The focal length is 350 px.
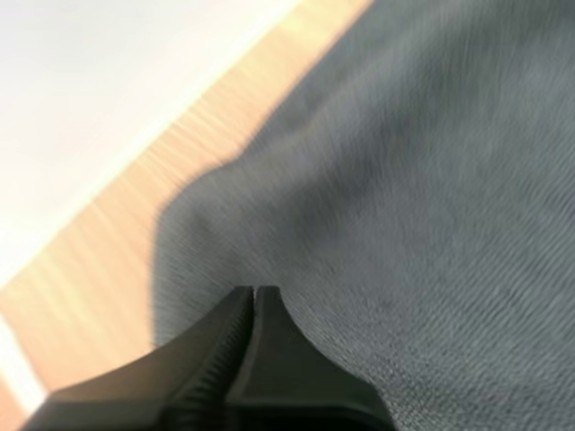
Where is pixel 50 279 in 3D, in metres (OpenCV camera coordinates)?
(-0.101, 0.028, 0.144)

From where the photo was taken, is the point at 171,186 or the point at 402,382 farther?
the point at 171,186

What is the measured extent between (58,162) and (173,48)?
72 mm

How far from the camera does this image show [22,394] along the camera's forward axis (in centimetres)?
13.6

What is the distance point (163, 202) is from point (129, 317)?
0.047 meters

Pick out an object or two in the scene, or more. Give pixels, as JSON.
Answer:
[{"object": "towel", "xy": [404, 215]}]

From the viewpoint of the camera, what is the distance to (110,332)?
13.5 centimetres

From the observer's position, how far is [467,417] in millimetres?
105

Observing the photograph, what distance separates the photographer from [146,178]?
146 millimetres

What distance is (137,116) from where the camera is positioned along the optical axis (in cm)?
15.2

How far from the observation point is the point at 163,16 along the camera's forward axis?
0.156 m

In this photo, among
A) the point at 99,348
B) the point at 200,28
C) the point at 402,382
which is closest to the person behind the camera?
the point at 402,382

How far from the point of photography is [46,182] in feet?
0.502

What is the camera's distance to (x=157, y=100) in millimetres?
152

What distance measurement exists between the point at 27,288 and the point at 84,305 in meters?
0.028

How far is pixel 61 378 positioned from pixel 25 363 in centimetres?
1.7

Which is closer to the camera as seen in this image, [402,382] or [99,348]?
[402,382]

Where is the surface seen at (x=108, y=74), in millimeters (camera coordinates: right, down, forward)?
(-83, -62, 156)
